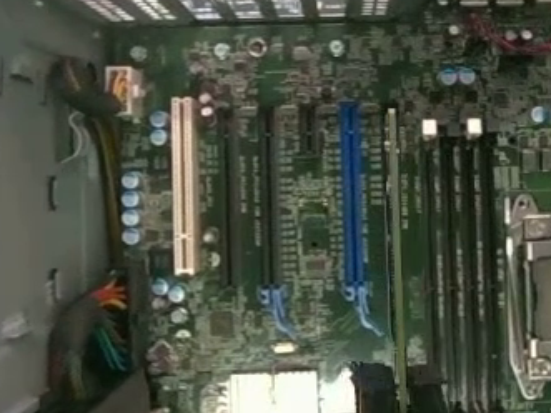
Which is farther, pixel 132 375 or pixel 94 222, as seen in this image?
pixel 94 222

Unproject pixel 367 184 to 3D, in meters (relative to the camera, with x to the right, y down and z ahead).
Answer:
(0.046, -0.011, 0.330)

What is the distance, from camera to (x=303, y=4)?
29.7 cm

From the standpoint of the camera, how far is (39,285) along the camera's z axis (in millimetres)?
276

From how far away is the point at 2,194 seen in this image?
0.247 m

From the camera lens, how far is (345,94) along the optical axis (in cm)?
33.0

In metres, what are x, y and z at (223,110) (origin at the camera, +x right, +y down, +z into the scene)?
(-0.025, -0.048, 0.328)

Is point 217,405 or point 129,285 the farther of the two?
point 217,405

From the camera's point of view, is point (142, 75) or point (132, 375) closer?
point (132, 375)

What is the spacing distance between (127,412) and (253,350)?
0.227 ft

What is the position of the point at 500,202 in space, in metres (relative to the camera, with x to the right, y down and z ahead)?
(0.114, -0.002, 0.323)

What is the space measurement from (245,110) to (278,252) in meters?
0.073

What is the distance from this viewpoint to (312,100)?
1.087 feet

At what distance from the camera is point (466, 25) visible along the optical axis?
32.0cm

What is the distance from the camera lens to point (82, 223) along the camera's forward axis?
1.034ft

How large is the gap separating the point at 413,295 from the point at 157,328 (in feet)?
0.424

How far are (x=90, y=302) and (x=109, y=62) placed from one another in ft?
0.405

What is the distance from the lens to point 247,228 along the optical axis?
0.337 metres

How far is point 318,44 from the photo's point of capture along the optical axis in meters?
0.330

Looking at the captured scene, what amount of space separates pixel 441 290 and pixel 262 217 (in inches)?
3.83

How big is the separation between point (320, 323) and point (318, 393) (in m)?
0.034
